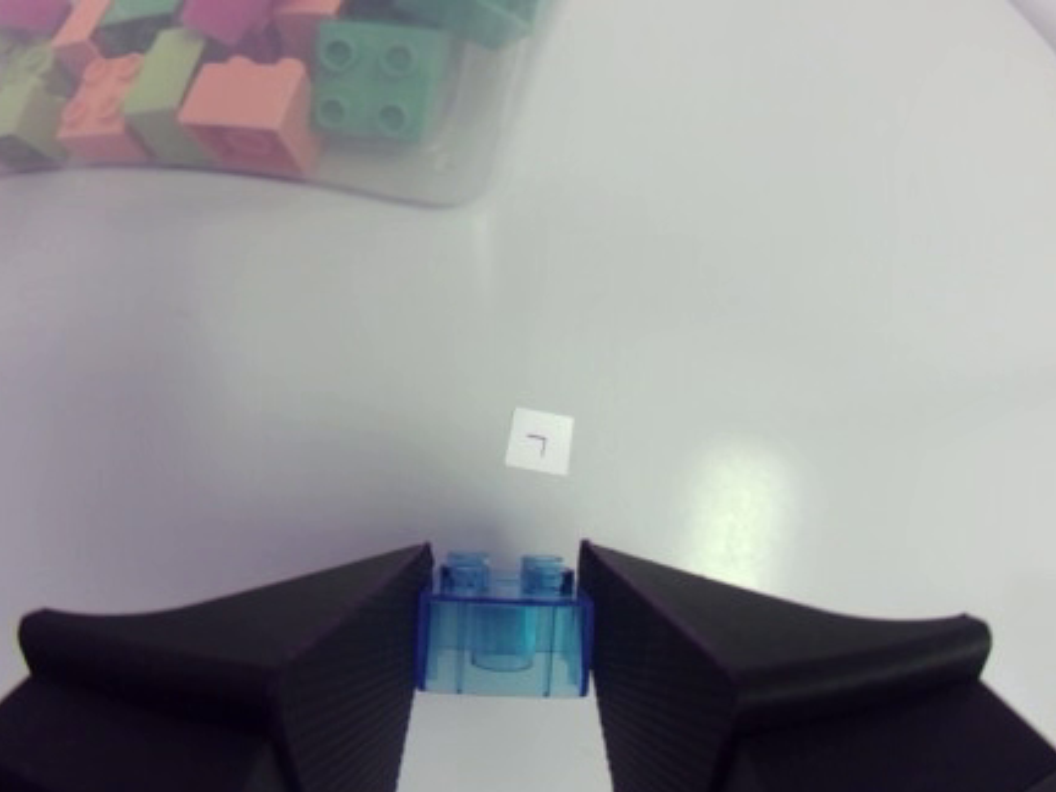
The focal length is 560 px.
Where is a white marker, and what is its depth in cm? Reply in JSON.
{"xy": [536, 441], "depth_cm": 14.1}
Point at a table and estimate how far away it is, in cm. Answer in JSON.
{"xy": [856, 367], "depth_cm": 15.3}
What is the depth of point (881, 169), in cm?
16.5
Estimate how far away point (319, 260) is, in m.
0.140
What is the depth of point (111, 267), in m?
0.134
